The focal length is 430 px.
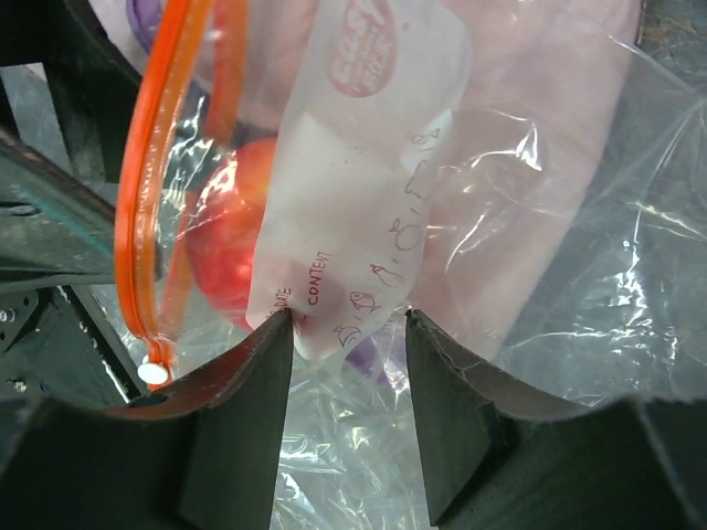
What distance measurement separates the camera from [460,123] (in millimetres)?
177

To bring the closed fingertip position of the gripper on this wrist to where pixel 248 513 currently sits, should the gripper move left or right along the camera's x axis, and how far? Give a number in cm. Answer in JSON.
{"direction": "left", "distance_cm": 1.9}

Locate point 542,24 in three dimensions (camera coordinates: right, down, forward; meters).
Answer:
(0.066, -0.084, 0.148)

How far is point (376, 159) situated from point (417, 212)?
2.1 cm

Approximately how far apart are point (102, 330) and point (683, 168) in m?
0.33

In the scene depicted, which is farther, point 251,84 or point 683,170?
point 251,84

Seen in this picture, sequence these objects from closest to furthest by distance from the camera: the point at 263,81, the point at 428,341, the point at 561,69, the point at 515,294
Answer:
the point at 428,341
the point at 561,69
the point at 515,294
the point at 263,81

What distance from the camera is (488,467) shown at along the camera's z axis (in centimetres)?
5.9

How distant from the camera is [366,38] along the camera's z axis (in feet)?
0.40

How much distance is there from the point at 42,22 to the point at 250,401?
7.21 inches

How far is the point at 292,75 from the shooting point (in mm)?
207

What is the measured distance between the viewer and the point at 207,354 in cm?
24.4

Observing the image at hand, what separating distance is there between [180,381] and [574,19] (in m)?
0.16

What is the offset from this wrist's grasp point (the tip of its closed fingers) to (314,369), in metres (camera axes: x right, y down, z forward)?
(-0.018, 0.036, 0.074)

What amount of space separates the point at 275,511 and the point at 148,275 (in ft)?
0.56

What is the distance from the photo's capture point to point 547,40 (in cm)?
15.0

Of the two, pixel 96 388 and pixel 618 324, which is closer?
pixel 618 324

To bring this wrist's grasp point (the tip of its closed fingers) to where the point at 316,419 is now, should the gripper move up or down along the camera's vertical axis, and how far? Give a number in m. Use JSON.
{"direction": "down", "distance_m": 0.062}

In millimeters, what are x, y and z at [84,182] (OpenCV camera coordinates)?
(-127, -40, 202)

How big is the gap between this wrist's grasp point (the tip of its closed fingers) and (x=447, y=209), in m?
0.07

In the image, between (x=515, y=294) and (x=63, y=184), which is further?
(x=515, y=294)

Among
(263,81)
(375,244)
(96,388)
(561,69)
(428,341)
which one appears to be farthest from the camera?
(96,388)

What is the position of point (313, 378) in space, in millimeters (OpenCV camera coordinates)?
(-21, 58, 223)

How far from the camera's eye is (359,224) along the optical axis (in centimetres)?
13.0

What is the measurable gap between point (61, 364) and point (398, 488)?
0.25 metres

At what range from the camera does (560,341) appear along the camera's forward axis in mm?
177

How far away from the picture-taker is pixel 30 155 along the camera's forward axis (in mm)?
111
